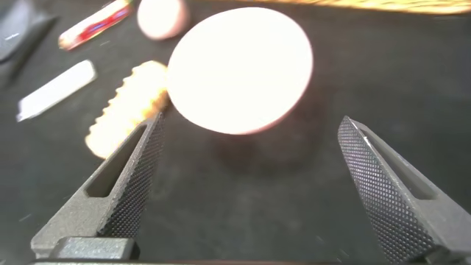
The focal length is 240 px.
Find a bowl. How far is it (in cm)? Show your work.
Position in the image: (239, 70)
Endpoints: (168, 71), (312, 71)
Size in pixels = 312 − 168 = 144 px
Actual size ≈ 15.8 cm
Distance = focal length × actual size ÷ size in pixels = 240 × 15.8 ÷ 144 = 26.3 cm
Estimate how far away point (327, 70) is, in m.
0.301
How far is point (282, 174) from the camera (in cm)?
27.5
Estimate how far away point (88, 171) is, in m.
0.343
